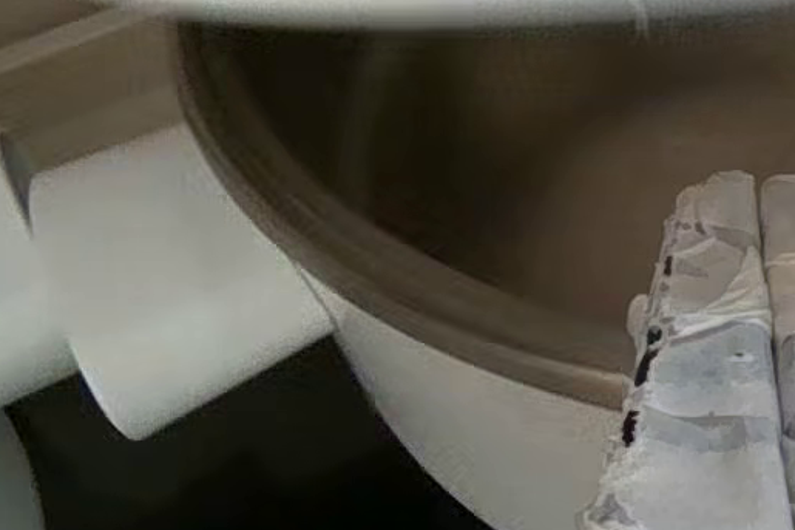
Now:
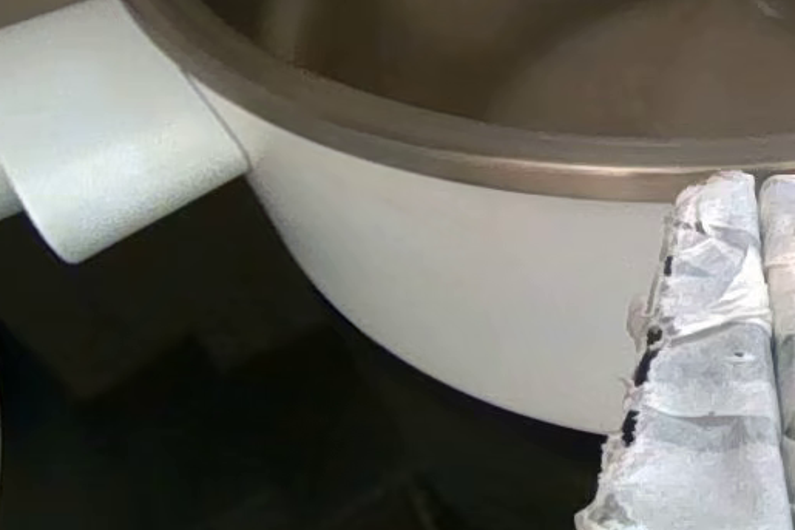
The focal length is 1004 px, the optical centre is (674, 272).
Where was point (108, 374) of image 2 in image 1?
[164, 527]
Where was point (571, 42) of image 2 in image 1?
[663, 157]
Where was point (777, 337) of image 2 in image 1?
on the gripper
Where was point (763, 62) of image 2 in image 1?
out of view
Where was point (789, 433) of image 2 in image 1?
on the gripper
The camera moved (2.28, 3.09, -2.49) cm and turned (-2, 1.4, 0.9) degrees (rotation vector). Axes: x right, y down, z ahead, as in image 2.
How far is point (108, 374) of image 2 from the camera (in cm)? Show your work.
In image 1: (164, 527)
Lens distortion: small
With the camera's turn undone = (164, 527) rotated by (2, -1.4, -0.9) degrees = (141, 501)
Shift in y = 501 - 374 = 127 px
Pixels from centre = 501 - 272 = 229 px
Depth = (focal length * move down - pixels from centre * move ahead) / shift = (1004 * 3.09 - 229 * (-2.49)) / 127 = (3102.36 - (-570.21)) / 127 = 3672.57 / 127 = 28.9 cm
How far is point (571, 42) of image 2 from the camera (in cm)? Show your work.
In image 1: (663, 157)
Lens distortion: small
With the camera's turn undone = (663, 157) rotated by (2, -1.4, -0.9) degrees = (636, 122)
Shift in y = 122 - 42 = 80 px
Pixels from centre = 122 - 272 = -150 px
Depth = (focal length * move down - pixels from centre * move ahead) / shift = (1004 * 3.09 - (-150) * (-2.49)) / 80 = (3102.36 - 373.5) / 80 = 2728.86 / 80 = 34.1 cm
